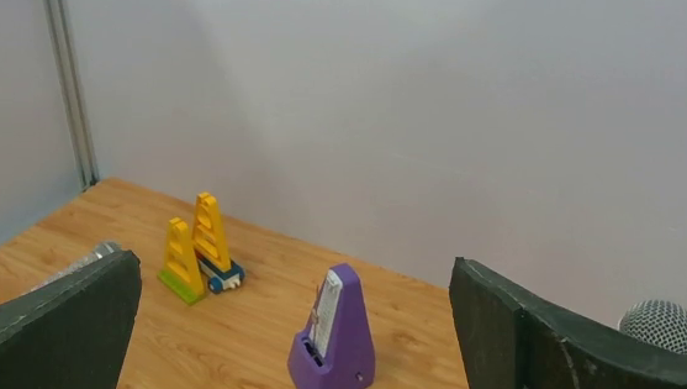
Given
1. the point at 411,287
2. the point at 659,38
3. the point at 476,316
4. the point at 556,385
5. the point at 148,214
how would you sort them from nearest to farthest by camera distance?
1. the point at 556,385
2. the point at 476,316
3. the point at 659,38
4. the point at 411,287
5. the point at 148,214

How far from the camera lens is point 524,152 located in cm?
79.8

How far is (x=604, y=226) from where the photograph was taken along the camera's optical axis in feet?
2.646

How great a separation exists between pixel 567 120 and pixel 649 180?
13.9cm

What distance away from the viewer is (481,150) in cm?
82.1

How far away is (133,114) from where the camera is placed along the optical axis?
41.52 inches

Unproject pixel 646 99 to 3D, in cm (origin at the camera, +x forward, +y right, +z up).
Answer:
(70.6, 39.2, 12.3)

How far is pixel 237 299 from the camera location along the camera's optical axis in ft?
2.913

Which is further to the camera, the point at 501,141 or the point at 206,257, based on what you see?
the point at 206,257

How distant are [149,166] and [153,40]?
27.9cm

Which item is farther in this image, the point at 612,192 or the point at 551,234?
the point at 551,234

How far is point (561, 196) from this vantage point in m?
0.809

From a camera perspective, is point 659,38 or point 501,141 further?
point 501,141

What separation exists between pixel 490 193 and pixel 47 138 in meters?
0.873

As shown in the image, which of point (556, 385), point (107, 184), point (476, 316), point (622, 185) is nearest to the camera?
point (556, 385)

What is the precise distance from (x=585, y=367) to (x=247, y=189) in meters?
0.986

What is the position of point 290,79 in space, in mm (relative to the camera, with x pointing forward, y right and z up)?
(886, -90, 192)

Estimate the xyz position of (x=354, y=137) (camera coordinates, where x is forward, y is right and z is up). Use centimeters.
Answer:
(89.1, 1.7, 9.5)

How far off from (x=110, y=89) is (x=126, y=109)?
1.97 inches

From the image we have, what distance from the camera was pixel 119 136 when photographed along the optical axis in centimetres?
109.9

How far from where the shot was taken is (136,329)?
0.811m

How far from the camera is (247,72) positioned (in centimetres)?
91.0

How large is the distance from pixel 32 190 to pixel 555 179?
0.987 metres
